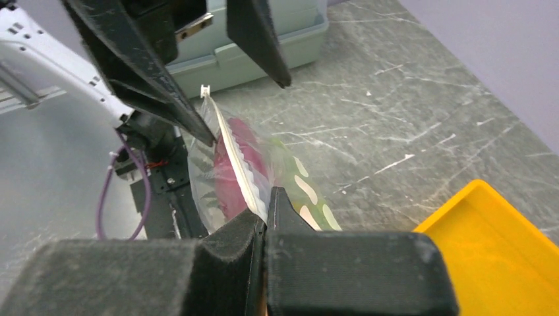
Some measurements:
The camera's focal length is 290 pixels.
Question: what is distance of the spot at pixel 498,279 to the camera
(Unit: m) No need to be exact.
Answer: About 0.49 metres.

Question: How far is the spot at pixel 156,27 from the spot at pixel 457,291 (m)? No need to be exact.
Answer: About 0.57 metres.

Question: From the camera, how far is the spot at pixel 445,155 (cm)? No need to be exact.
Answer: About 60 centimetres.

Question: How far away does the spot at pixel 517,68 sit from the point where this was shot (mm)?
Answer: About 609 millimetres.

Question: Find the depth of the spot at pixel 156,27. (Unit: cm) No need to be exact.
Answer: About 20 centimetres.

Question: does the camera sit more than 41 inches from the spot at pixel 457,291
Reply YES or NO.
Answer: NO.

